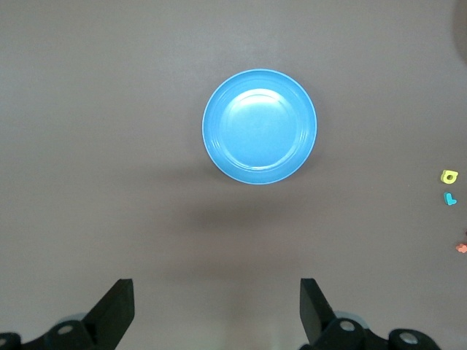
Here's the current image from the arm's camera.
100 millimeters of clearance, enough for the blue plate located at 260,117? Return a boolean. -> False
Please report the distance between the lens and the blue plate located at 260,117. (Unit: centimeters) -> 50.1
